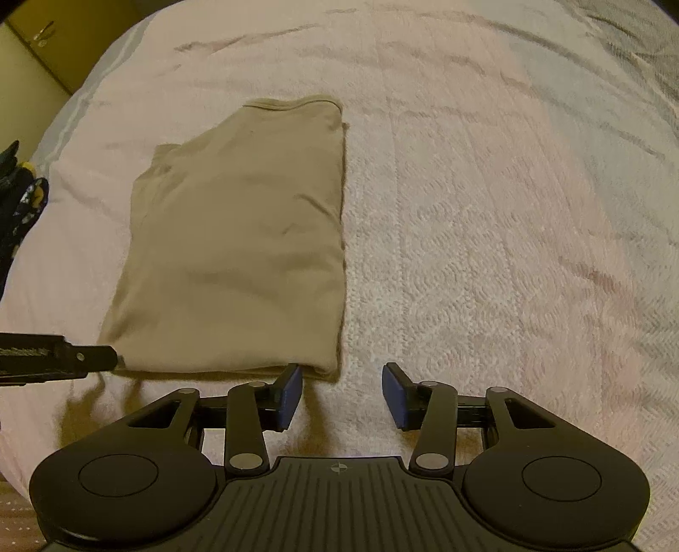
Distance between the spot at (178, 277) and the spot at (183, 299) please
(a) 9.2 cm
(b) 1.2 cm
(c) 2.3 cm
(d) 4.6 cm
(c)
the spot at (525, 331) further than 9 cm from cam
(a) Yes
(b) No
(a)
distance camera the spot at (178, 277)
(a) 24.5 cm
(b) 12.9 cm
(a)
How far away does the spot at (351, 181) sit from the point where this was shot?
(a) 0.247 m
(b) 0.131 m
(a)
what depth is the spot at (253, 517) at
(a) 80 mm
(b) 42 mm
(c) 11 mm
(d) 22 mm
(b)
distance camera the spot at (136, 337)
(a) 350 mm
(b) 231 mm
(b)
